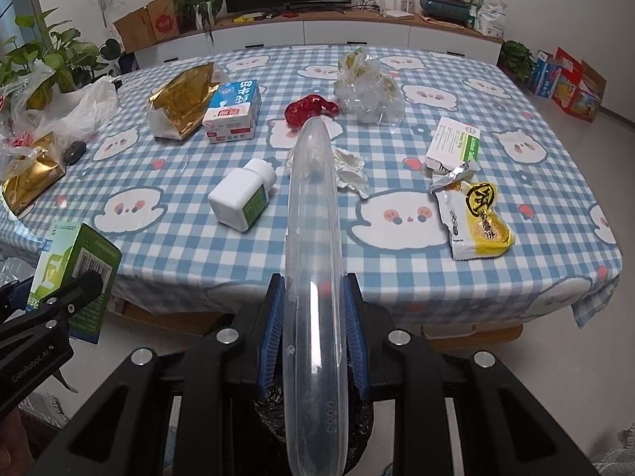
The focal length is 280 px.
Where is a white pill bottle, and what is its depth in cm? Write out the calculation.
Pixel: (243, 191)
Opposite edges: (220, 222), (268, 162)
Span in pixels = √((268 - 220)² + (222 - 162)²) = 77 px
True span ≈ 7.8 cm
Distance = focal length × true span / span in pixels = 280 × 7.8 / 77 = 28.4 cm
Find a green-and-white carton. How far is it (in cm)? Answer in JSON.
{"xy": [454, 141], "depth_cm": 32.2}
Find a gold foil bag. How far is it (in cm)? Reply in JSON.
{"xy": [185, 102], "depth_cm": 40.4}
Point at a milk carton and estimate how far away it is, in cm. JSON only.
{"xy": [232, 111], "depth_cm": 35.2}
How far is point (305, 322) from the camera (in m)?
0.10
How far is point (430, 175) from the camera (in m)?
0.32
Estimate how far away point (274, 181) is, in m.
0.30
